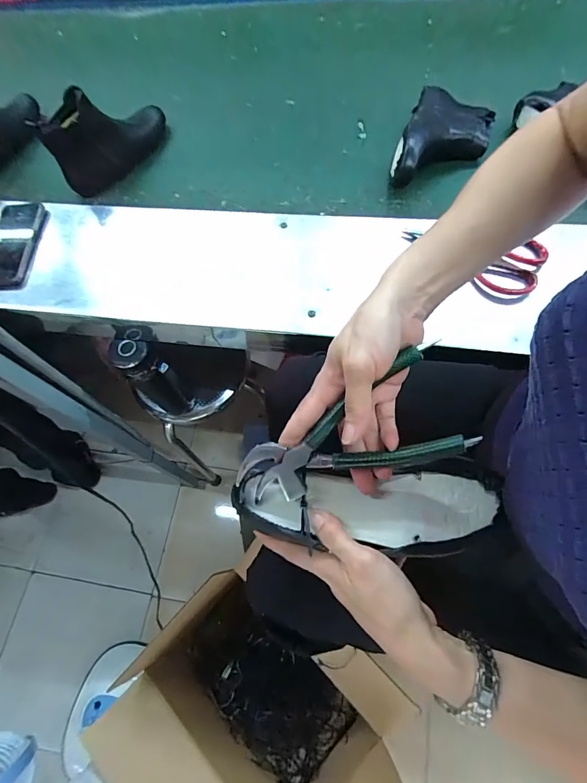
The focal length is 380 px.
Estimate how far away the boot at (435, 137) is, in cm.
66.8
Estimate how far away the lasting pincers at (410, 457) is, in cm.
31.4
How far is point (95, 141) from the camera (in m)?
0.67
